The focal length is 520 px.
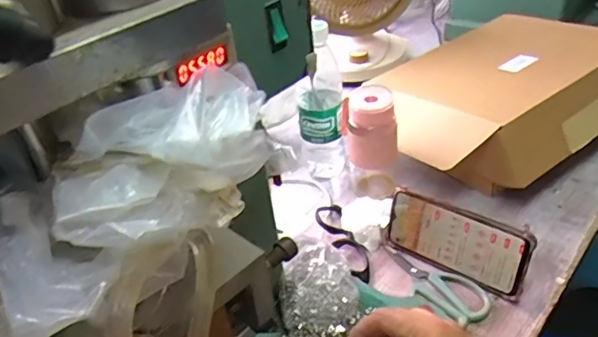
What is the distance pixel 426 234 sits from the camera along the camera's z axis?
0.623 meters

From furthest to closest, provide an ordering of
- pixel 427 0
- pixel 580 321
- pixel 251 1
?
pixel 580 321 > pixel 427 0 > pixel 251 1

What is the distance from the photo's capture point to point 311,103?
30.00 inches

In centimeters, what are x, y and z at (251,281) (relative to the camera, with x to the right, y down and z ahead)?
(-2.2, 5.3, 24.8)

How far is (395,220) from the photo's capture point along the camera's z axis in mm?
648

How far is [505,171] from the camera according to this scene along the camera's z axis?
27.03 inches

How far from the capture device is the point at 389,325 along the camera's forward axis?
396 millimetres

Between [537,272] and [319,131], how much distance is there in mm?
336

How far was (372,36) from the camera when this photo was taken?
1.110 m

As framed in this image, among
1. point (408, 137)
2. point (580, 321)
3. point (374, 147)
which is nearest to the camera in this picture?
point (374, 147)

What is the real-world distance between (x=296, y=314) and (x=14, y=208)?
1.167ft

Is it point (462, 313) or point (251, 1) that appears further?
point (462, 313)

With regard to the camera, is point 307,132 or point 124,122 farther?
point 307,132

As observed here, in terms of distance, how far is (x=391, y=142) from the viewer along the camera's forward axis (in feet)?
2.294

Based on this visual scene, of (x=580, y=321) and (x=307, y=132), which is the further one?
(x=580, y=321)

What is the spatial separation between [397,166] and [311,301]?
11.36 inches

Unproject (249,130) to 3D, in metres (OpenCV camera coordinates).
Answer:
(-0.014, -0.011, 0.148)

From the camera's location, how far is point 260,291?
10.03 inches

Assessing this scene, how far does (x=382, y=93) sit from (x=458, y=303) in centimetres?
27.3

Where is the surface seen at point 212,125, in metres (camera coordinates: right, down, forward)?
(-0.025, -0.012, 0.150)

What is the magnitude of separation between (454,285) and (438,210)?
87 mm

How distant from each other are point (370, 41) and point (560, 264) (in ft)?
2.101

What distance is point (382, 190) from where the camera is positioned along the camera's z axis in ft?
2.426
